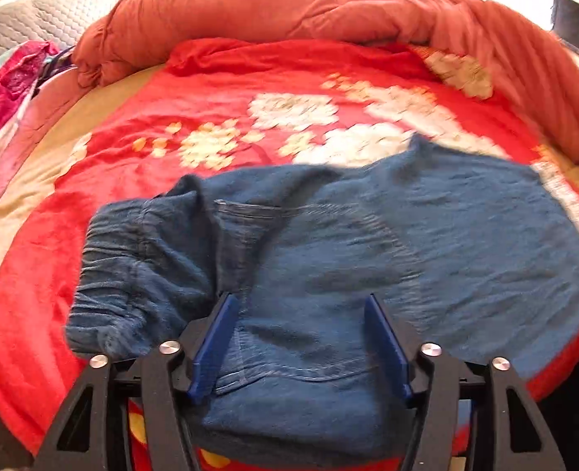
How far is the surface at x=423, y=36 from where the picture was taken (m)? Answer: 0.404
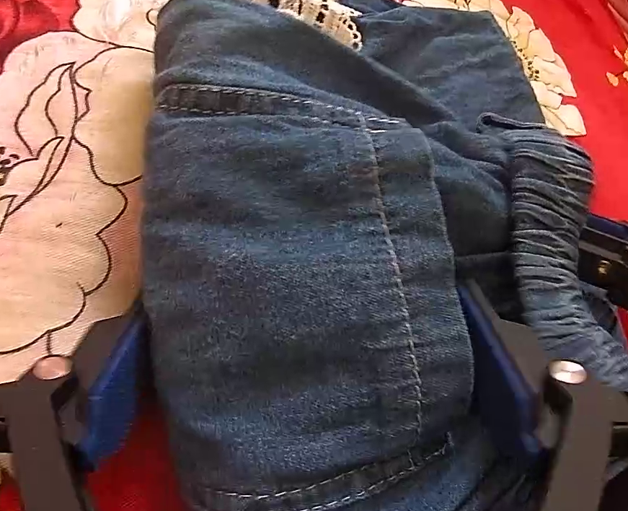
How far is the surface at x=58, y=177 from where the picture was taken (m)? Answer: 0.109
